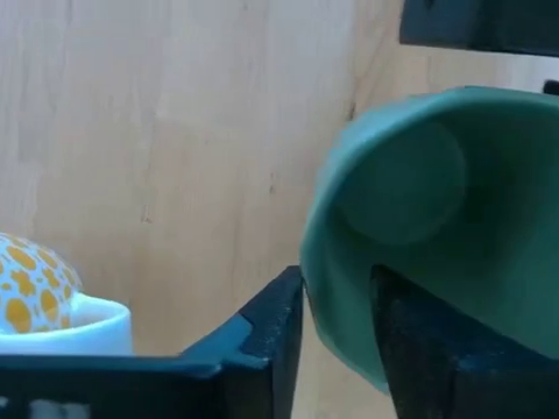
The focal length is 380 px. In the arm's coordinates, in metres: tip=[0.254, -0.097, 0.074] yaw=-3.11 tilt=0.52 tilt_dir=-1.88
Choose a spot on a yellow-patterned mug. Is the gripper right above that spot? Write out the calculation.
Yellow-patterned mug: pixel (8, 306)
Going straight down, the gripper lands at: (333, 279)
Error right in the picture ≈ -0.090 m
Error up in the picture ≈ -0.007 m
Picture right, in the arm's axes = (cos(yaw), sin(yaw)) = (cos(-3.11), sin(-3.11)) = (-1.000, -0.032)
Picture up, in the arm's axes = (-sin(yaw), cos(yaw)) = (0.032, -1.000)
Move = error right * picture right + error up * picture up = -0.090 * (-1.000, -0.032) + (-0.007) * (0.032, -1.000) = (0.090, 0.010) m
New position = tip + move = (0.254, -0.097) + (0.090, 0.010) = (0.344, -0.087) m
Length of the move = sqrt(0.090^2 + 0.010^2) = 0.091 m
Lined up (within 0.02 m)? 0.091 >= 0.02, so no
